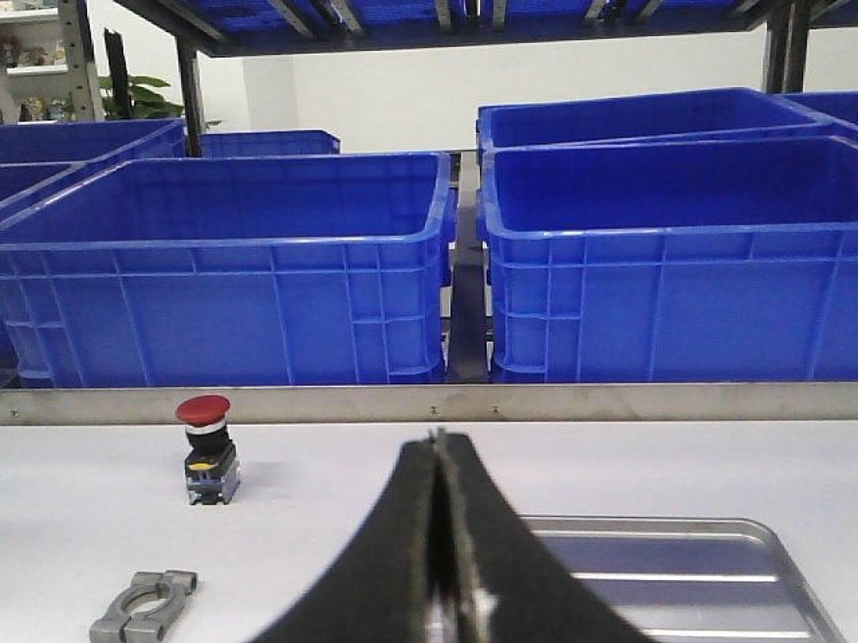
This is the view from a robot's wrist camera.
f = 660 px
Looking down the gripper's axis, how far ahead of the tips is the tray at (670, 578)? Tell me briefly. To be level with the tray at (670, 578), the gripper must still advance 21.9 cm.
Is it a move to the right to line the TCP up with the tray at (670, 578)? Yes
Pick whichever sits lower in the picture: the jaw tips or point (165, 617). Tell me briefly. Point (165, 617) is lower in the picture.
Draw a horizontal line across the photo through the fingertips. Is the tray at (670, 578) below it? Yes.
